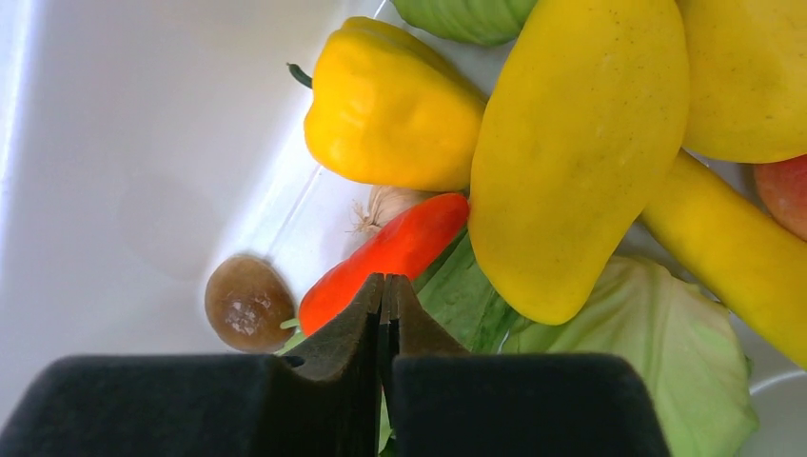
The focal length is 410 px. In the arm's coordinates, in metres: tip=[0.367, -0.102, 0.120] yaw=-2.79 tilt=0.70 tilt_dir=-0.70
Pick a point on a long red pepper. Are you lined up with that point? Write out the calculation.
Long red pepper: pixel (399, 252)
Going straight down, the gripper lands at: (415, 257)
Gap right in the image ~ -0.007 m
Gap up in the image ~ 0.001 m
Image right, in the arm's axes = (cos(yaw), sin(yaw)) = (cos(-2.79), sin(-2.79)) = (-0.939, -0.344)
Image up, in the arm's axes = (-sin(yaw), cos(yaw)) = (0.344, -0.939)
Move = gap right * image right + gap up * image up = -0.007 * (-0.939, -0.344) + 0.001 * (0.344, -0.939) = (0.007, 0.001) m
Goal = tip + move = (0.367, -0.102) + (0.007, 0.001) = (0.374, -0.101) m
Distance to move = sqrt(0.007**2 + 0.001**2) = 0.007 m
Lined up (within 0.02 m)? 0.007 < 0.02, so yes
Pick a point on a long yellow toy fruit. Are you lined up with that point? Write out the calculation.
Long yellow toy fruit: pixel (580, 135)
Going straight down, the gripper lands at: (415, 257)
Gap right in the image ~ 0.060 m
Gap up in the image ~ 0.053 m
Image right, in the arm's axes = (cos(yaw), sin(yaw)) = (cos(-2.79), sin(-2.79)) = (-0.939, -0.344)
Image up, in the arm's axes = (-sin(yaw), cos(yaw)) = (0.344, -0.939)
Move = gap right * image right + gap up * image up = 0.060 * (-0.939, -0.344) + 0.053 * (0.344, -0.939) = (-0.038, -0.070) m
Goal = tip + move = (0.367, -0.102) + (-0.038, -0.070) = (0.329, -0.172) m
Distance to move = sqrt((-0.038)**2 + (-0.070)**2) = 0.080 m
Lined up (within 0.02 m)? 0.080 >= 0.02, so no
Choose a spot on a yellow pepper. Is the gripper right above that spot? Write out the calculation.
Yellow pepper: pixel (393, 119)
Going straight down, the gripper lands at: (415, 257)
Gap right in the image ~ -0.013 m
Gap up in the image ~ 0.056 m
Image right, in the arm's axes = (cos(yaw), sin(yaw)) = (cos(-2.79), sin(-2.79)) = (-0.939, -0.344)
Image up, in the arm's axes = (-sin(yaw), cos(yaw)) = (0.344, -0.939)
Move = gap right * image right + gap up * image up = -0.013 * (-0.939, -0.344) + 0.056 * (0.344, -0.939) = (0.031, -0.048) m
Goal = tip + move = (0.367, -0.102) + (0.031, -0.048) = (0.398, -0.150) m
Distance to move = sqrt(0.031**2 + (-0.048)**2) = 0.057 m
Lined up (within 0.02 m)? 0.057 >= 0.02, so no
